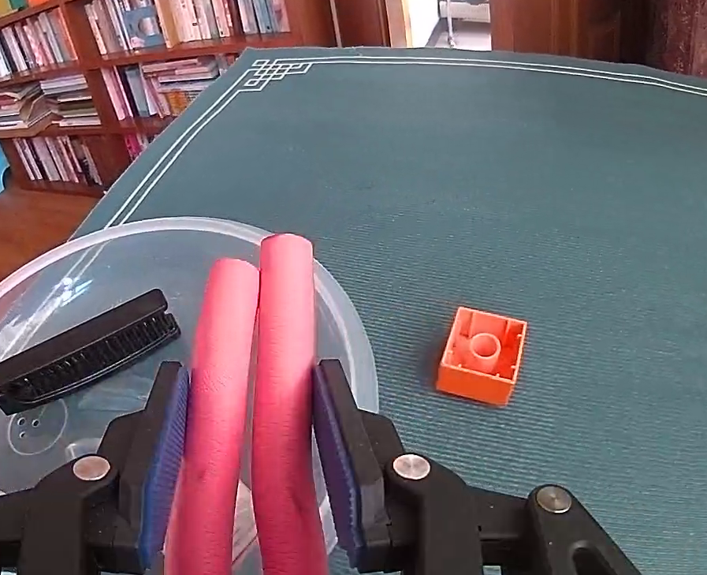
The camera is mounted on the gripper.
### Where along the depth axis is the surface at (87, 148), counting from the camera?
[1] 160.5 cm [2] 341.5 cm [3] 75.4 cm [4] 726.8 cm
1

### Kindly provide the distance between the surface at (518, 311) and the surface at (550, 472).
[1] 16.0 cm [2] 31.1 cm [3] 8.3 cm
3

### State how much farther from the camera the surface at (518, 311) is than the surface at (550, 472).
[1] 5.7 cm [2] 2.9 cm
1

